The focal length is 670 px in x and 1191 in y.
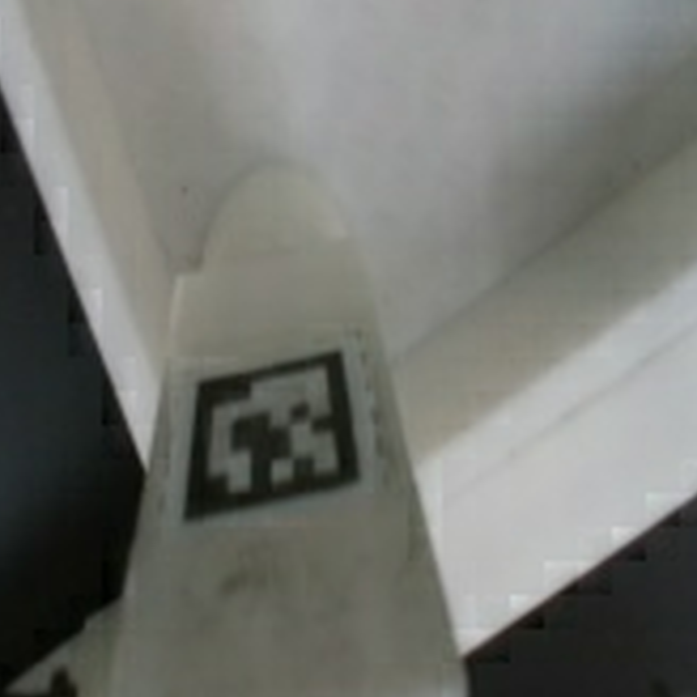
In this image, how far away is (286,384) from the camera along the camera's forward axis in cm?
8.8

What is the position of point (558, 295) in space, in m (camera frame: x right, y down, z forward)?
(0.042, -0.006, 0.136)

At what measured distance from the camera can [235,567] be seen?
0.221 ft

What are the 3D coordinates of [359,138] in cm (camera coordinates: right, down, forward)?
(0.2, -2.4, 13.7)

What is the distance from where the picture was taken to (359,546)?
0.223ft

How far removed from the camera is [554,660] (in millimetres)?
175

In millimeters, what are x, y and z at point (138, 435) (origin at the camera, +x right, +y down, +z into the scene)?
(-37, 9, 115)

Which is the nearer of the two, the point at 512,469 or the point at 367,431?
the point at 367,431

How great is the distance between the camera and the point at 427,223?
143 mm

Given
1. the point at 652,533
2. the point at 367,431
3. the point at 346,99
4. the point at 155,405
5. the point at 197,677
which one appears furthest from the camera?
the point at 652,533

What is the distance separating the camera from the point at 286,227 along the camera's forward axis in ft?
0.404

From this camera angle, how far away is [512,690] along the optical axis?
0.578 feet

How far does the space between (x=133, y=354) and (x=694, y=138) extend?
116mm

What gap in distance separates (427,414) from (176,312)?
53 mm

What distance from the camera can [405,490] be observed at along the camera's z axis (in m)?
0.073

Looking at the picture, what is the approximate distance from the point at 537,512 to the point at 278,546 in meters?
0.076

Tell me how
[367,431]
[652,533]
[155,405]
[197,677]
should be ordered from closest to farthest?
1. [197,677]
2. [367,431]
3. [155,405]
4. [652,533]

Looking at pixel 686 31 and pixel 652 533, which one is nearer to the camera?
pixel 686 31

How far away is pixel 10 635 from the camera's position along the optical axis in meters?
0.156

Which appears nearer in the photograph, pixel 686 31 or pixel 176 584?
pixel 176 584

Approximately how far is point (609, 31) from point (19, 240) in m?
0.121
